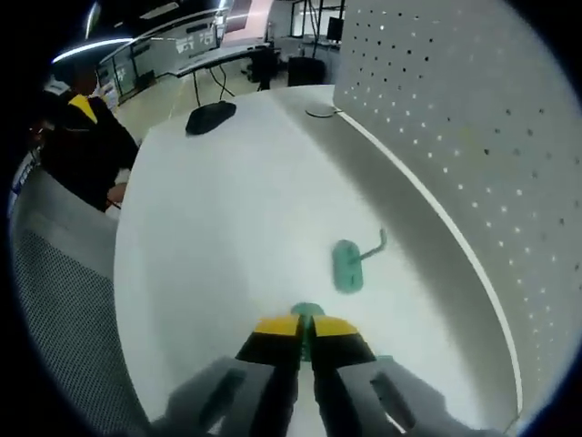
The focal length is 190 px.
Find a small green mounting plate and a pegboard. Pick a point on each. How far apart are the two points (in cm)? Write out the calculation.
Small green mounting plate: pixel (348, 278), depth: about 14.5 cm
Pegboard: pixel (446, 125), depth: about 13.9 cm
Offset in the image plane: about 18.4 cm
Depth offset = 14.5 - 13.9 = 0.6 cm
Distance = sqrt(offset in the image plane^2 + depth offset^2) = sqrt(18.4^2 + 0.6^2) = 18.4 cm
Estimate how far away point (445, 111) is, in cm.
13.2
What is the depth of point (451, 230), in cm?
18.1
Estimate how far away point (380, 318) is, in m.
0.13
